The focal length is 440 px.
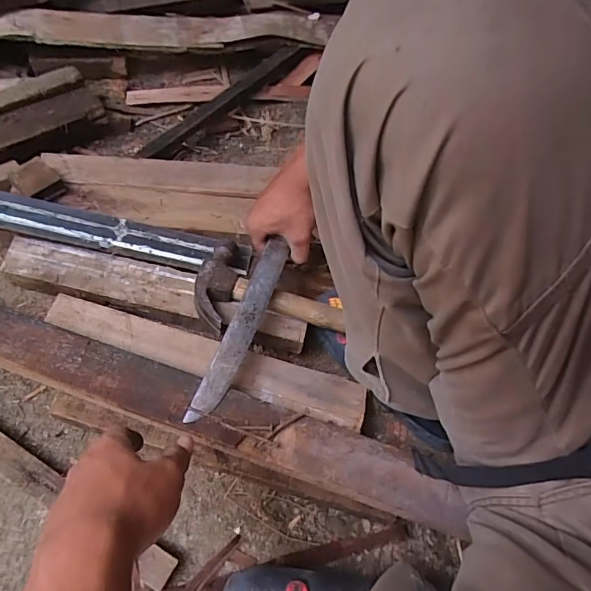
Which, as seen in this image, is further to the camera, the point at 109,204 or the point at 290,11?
the point at 290,11

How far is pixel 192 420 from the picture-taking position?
0.436 metres

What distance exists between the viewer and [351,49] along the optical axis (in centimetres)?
19.2

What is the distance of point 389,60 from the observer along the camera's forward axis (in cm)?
17.7

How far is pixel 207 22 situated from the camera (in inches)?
30.90

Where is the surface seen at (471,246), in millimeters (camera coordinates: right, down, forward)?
(75, -20, 207)

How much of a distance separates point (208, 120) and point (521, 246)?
67.1 centimetres

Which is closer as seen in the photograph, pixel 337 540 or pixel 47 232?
pixel 337 540

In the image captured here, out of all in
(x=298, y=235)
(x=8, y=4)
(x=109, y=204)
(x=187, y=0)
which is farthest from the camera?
(x=187, y=0)

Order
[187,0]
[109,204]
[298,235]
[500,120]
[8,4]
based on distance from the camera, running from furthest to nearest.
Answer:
1. [187,0]
2. [8,4]
3. [109,204]
4. [298,235]
5. [500,120]

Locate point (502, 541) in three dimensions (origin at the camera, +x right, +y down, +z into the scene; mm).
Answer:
(132, 160, 293)

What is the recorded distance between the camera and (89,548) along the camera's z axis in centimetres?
17.5

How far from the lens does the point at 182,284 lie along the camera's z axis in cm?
55.6

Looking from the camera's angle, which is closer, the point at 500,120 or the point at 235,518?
the point at 500,120

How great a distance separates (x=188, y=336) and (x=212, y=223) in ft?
0.582

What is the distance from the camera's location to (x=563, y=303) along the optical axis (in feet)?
0.754

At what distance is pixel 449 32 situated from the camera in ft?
0.554

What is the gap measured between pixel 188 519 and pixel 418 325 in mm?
338

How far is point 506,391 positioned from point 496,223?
0.127 meters

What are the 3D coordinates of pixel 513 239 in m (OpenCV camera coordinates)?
(0.090, -0.023, 0.203)

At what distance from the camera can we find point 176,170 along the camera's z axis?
640 mm

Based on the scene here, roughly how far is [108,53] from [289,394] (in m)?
0.644
